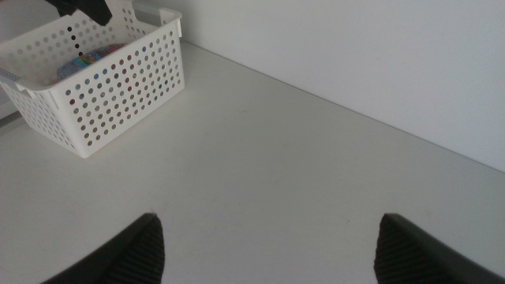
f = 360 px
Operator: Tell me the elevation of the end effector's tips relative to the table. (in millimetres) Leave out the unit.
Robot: 283
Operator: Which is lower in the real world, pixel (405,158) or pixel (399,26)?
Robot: pixel (405,158)
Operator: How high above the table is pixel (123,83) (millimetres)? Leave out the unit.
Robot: 94
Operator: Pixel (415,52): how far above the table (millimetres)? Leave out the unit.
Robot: 146
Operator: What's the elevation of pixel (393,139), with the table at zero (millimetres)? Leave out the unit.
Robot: 0
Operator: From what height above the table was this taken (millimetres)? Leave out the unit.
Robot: 385
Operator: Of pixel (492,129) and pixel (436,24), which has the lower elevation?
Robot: pixel (492,129)
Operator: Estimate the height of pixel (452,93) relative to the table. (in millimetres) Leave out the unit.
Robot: 101
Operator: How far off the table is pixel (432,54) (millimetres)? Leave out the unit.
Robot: 150
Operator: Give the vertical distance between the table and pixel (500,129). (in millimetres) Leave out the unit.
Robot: 69
